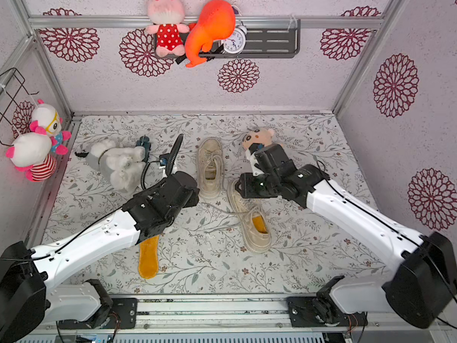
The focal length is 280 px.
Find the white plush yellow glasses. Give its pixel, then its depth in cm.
(45, 120), 95.5 cm
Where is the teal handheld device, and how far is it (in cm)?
(143, 141), 102.3 cm
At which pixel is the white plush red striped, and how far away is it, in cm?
(29, 153), 86.7 cm
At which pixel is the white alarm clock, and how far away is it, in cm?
(236, 44), 91.9 cm
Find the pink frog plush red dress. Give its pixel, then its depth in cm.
(167, 8), 83.5 cm
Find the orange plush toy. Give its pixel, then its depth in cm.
(215, 22), 84.3 cm
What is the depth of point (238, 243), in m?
0.878
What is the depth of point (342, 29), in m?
0.994
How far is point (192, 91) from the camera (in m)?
1.206
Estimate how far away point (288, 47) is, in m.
0.961
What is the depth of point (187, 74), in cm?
113.6
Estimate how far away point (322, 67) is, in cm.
112.2
